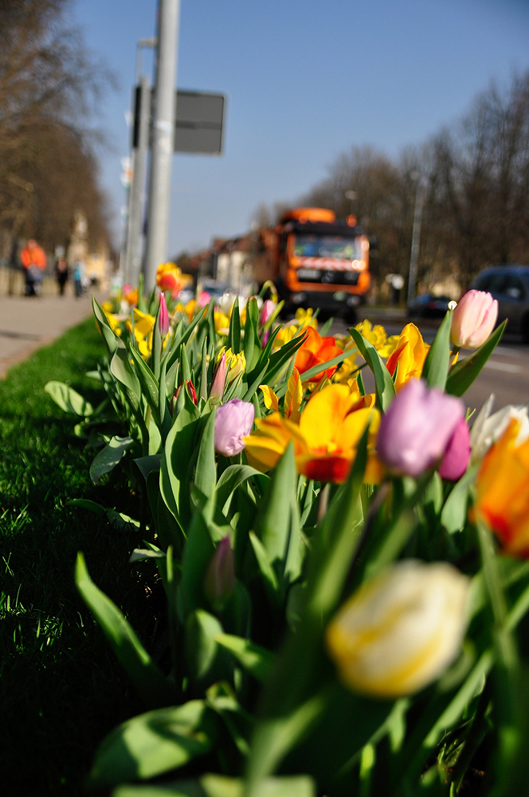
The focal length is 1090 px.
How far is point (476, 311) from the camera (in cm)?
76.7
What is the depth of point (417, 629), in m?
0.632
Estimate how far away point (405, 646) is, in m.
0.633
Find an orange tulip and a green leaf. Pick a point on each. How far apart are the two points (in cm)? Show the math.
Orange tulip: at (319, 436), depth ≈ 70.3 cm
Green leaf: at (124, 642), depth ≈ 69.9 cm
Offset across the image ≈ 18.2 cm
Depth offset = 70.3 - 69.9 = 0.4 cm
Distance = sqrt(offset across the image^2 + depth offset^2) = sqrt(18.2^2 + 0.4^2) = 18.2 cm
